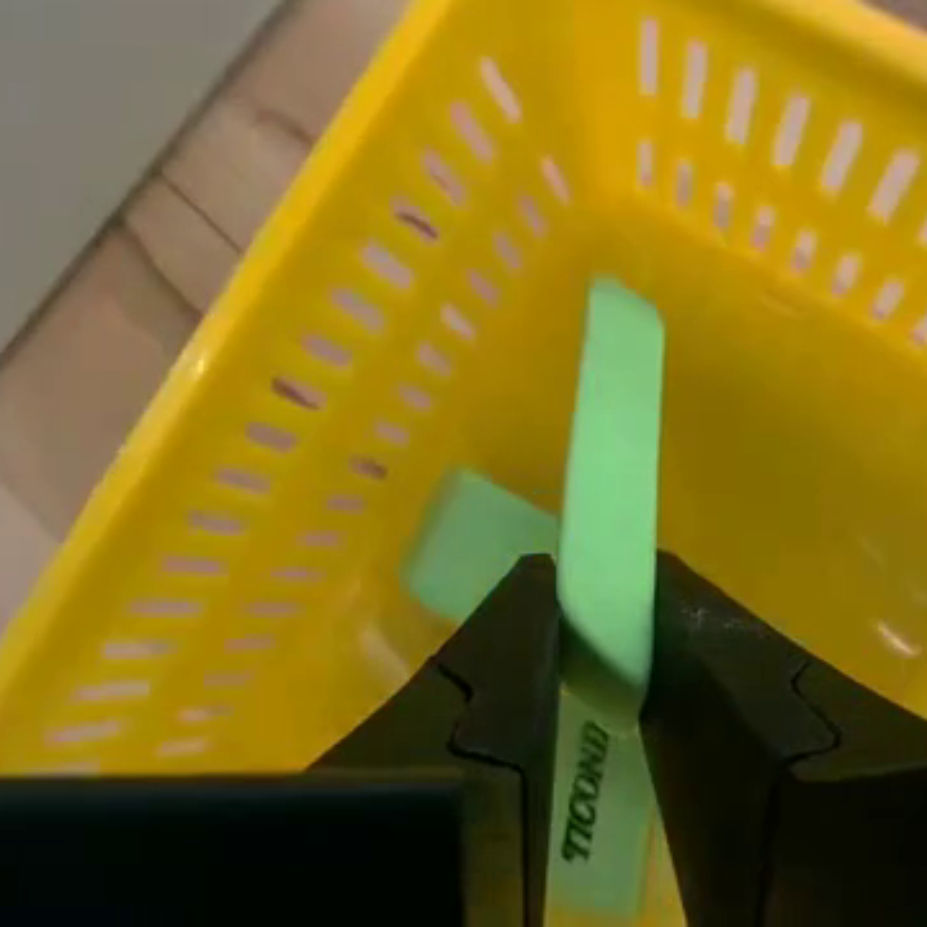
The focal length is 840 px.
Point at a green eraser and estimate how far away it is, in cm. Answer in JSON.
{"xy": [611, 490], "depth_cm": 10.3}
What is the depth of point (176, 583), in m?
0.113
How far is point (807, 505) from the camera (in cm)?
13.3
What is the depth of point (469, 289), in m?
0.131
